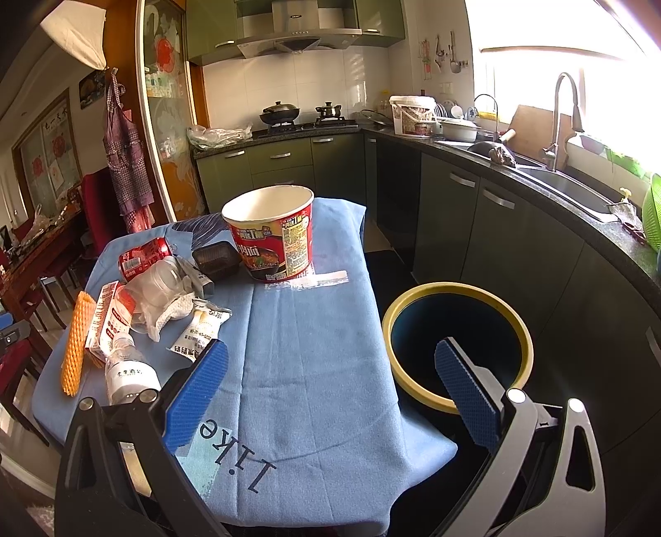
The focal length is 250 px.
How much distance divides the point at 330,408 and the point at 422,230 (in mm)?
1078

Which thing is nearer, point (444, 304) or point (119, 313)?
point (119, 313)

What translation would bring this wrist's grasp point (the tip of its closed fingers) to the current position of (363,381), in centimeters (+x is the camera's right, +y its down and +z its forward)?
(3.2, 6.7, 9.8)

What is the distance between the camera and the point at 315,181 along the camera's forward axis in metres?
1.831

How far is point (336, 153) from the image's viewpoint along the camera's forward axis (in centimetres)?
172.5

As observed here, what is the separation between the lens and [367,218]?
202.1 cm

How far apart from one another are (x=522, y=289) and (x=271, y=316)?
0.639 meters

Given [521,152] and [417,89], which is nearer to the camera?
[521,152]

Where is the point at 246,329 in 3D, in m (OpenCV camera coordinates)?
(-0.100, 0.067, 0.294)

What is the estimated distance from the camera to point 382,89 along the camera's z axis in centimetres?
186.9

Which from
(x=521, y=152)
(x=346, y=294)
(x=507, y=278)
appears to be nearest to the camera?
(x=346, y=294)

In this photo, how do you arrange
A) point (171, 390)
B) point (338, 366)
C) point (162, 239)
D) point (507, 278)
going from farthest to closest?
point (507, 278)
point (162, 239)
point (338, 366)
point (171, 390)

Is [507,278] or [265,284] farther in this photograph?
[507,278]

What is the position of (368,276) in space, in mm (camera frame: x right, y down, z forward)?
(56, 5, 358)

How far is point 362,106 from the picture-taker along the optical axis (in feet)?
6.425

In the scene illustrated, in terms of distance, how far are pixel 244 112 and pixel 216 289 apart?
7.069ft

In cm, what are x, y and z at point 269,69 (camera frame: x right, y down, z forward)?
(-51.9, -177.2, 164.3)

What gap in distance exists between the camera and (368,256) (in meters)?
1.614

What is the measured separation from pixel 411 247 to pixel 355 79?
5.558 ft

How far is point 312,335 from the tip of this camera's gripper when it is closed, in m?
0.157

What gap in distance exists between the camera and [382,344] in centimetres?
26.3

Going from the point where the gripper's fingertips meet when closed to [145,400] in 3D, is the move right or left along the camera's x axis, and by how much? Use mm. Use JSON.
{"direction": "left", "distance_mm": 63}

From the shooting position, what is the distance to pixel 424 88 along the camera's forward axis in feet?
4.833

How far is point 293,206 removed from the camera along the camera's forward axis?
379 millimetres

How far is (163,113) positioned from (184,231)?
1.232 m

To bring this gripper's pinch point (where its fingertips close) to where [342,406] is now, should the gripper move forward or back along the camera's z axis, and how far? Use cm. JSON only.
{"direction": "forward", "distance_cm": 7.9}

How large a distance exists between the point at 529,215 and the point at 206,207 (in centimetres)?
204.3
